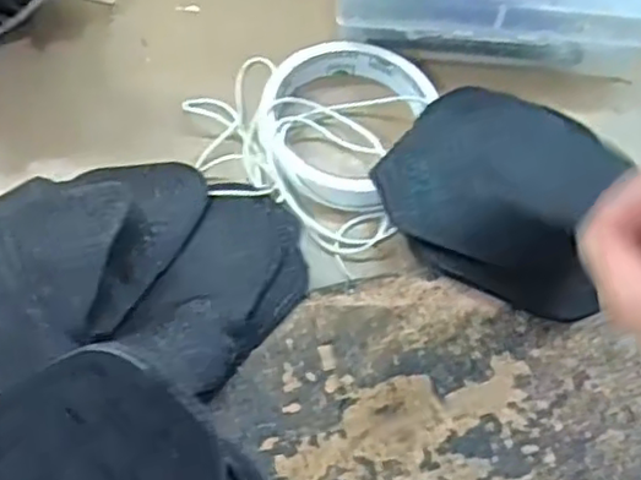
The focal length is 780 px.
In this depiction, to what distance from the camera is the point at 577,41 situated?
0.41 metres

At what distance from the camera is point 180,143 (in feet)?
1.29

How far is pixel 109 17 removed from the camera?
42.6 centimetres

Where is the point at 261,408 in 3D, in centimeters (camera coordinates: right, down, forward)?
(-2.5, 7.0, 31.9)

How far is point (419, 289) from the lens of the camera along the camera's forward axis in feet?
1.16

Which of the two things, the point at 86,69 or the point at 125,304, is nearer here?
the point at 125,304

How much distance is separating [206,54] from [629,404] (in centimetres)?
27.0

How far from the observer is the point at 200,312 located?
327mm

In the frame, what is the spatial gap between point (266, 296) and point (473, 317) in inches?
3.60

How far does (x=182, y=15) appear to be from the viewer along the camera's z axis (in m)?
0.43

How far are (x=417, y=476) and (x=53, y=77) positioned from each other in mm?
274

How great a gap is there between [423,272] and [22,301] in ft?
0.58

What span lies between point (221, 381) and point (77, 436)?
11.4 cm

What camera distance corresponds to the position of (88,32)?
1.383 ft

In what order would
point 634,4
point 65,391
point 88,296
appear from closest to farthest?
point 65,391 → point 88,296 → point 634,4

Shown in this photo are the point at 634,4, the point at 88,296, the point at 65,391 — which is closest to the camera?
the point at 65,391

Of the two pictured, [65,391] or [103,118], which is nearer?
[65,391]

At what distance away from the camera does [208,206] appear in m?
0.36

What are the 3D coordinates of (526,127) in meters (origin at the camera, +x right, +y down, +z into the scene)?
(0.102, -0.055, 0.403)

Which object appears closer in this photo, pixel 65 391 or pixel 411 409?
pixel 65 391

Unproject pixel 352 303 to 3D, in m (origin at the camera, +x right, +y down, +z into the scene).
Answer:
(0.014, 0.028, 0.346)

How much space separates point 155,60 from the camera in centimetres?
41.9

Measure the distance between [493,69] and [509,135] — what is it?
0.06 meters
